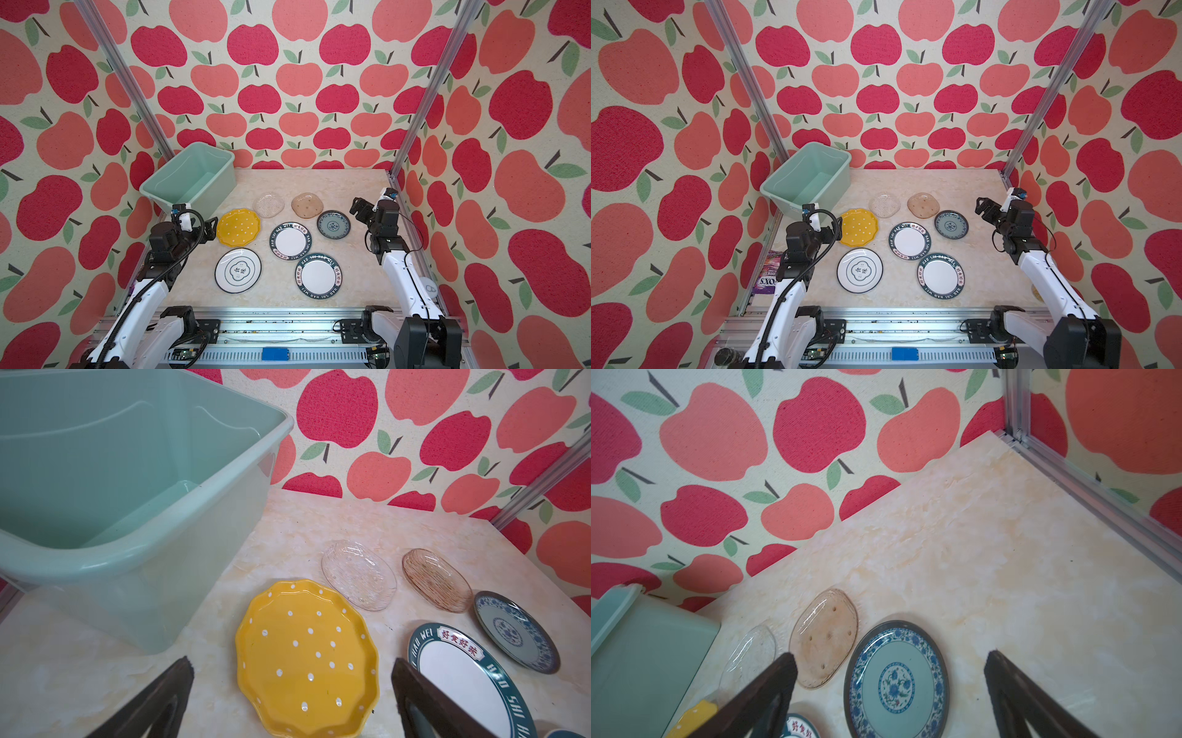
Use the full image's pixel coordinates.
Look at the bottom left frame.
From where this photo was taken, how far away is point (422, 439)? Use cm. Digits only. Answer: 52.5
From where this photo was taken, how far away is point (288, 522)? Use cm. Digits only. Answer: 46.7
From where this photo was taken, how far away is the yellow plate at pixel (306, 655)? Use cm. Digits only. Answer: 28.0
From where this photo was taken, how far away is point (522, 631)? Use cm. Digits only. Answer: 41.8
